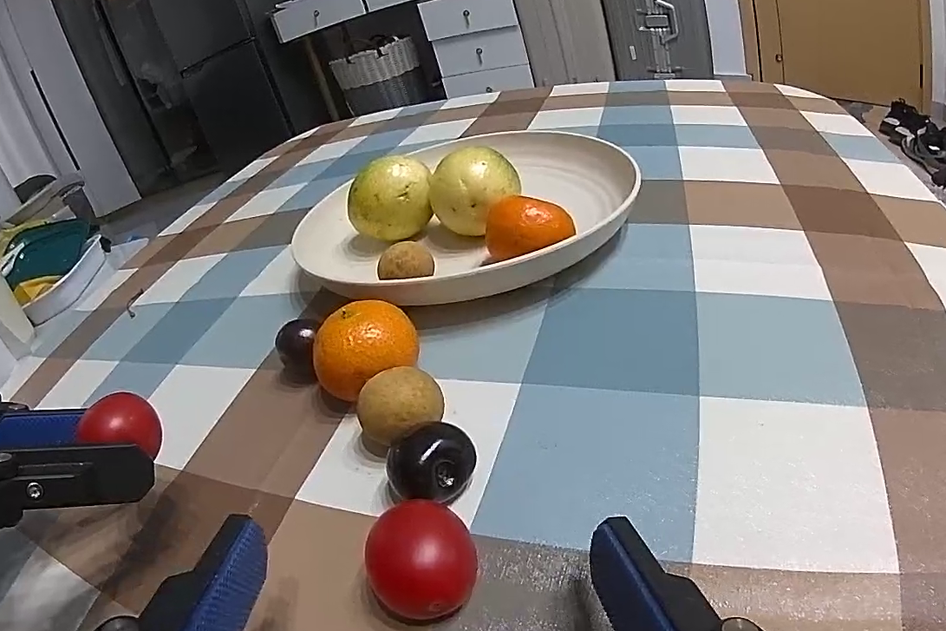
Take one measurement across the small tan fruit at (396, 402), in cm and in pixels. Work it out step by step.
Physical size ≈ 2.8 cm
Opposite edges: (360, 421), (436, 383)
Size in pixels = sqrt((436 - 360)^2 + (421 - 383)^2) = 85 px
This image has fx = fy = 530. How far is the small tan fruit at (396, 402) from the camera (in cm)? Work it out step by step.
Depth = focal length * physical size / size in pixels = 530 * 2.8 / 85 = 17.5 cm
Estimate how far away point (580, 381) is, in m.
0.188
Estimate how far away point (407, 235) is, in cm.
29.0
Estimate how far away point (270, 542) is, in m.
0.171
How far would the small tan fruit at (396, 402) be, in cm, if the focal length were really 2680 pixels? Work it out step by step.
Depth = focal length * physical size / size in pixels = 2680 * 2.8 / 85 = 88.3 cm
